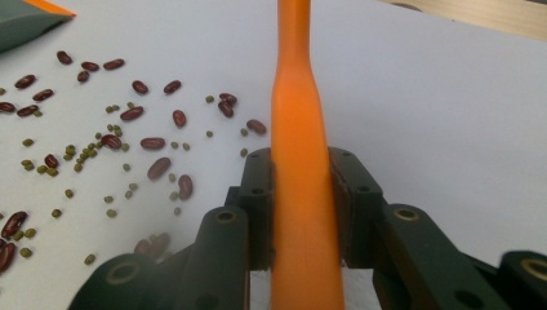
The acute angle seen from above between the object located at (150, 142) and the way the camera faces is 87°.
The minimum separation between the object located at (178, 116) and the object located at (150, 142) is 1.4 centimetres.
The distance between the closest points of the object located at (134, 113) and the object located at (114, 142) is 1.6 centimetres.
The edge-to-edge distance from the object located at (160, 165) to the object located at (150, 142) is 1.1 centimetres.
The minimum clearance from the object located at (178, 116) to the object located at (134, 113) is 2.5 centimetres.
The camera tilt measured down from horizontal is 58°.
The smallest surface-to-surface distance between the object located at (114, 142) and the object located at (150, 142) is 1.5 centimetres.
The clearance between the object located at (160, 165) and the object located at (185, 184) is 1.3 centimetres.
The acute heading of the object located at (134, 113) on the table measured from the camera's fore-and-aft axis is 63°.
